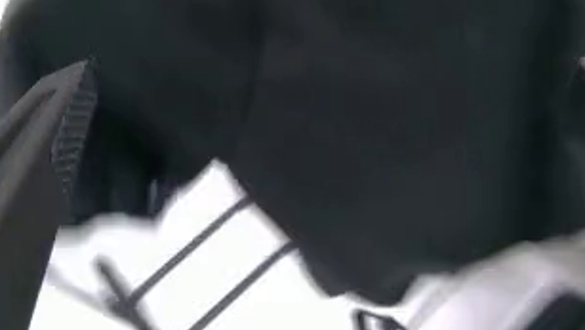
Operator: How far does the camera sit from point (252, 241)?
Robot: 1302 mm
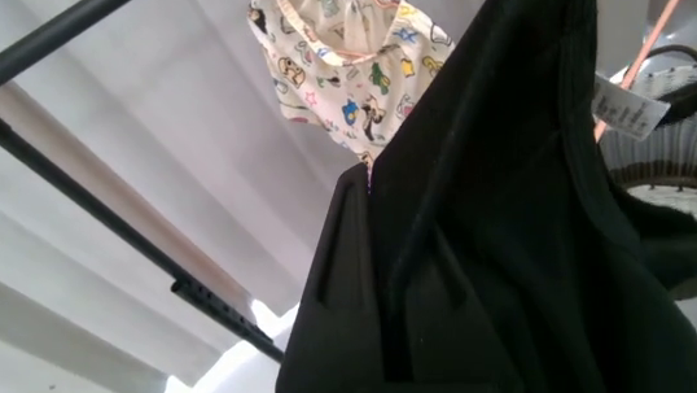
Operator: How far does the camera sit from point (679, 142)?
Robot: 1053 mm
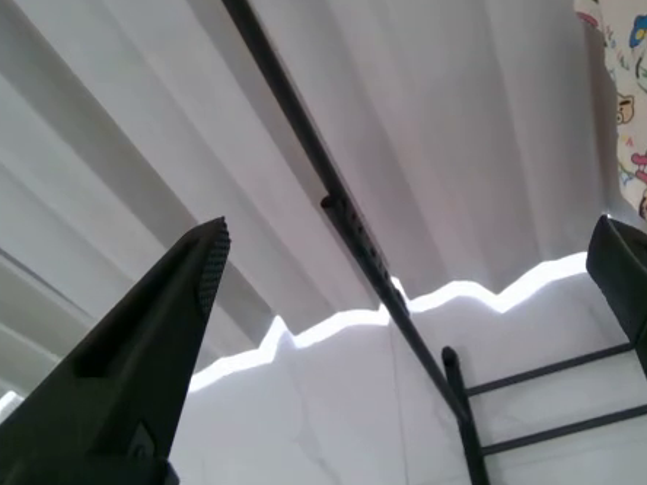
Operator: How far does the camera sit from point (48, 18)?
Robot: 832 mm
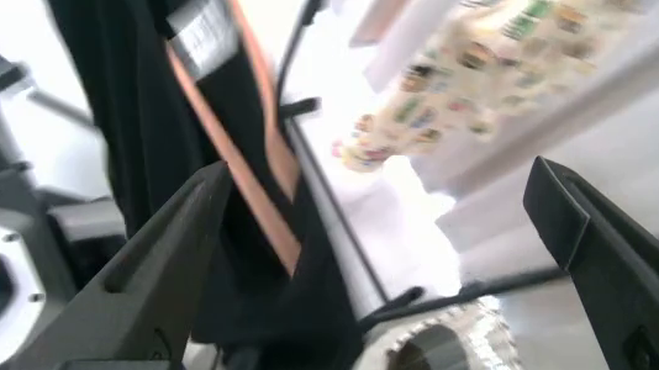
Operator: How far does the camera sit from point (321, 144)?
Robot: 1367 mm
